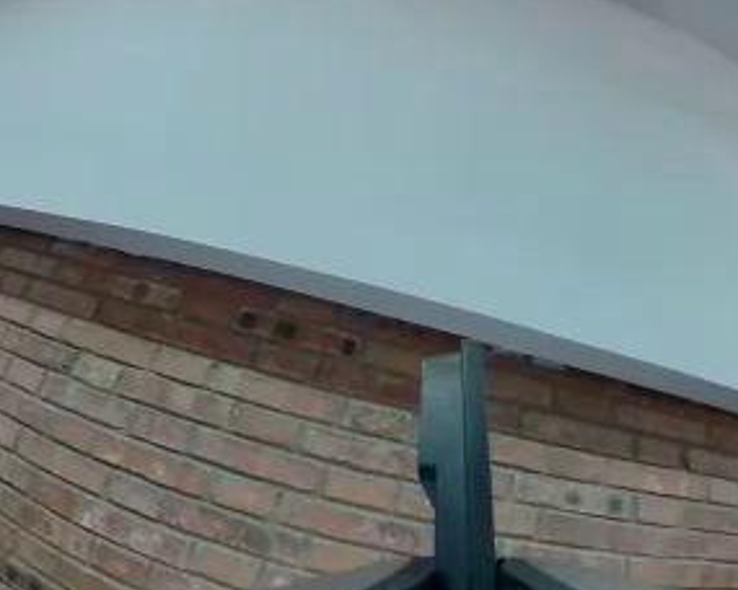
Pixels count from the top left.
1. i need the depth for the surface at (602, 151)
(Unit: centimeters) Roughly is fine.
75 cm
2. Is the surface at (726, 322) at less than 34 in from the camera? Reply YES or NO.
YES
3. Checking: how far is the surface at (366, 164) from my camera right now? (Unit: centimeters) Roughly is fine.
72 cm
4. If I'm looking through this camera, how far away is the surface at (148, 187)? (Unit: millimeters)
716 mm
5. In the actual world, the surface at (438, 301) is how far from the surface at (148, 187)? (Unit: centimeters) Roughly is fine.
57 cm
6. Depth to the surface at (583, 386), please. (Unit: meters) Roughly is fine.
0.63 m
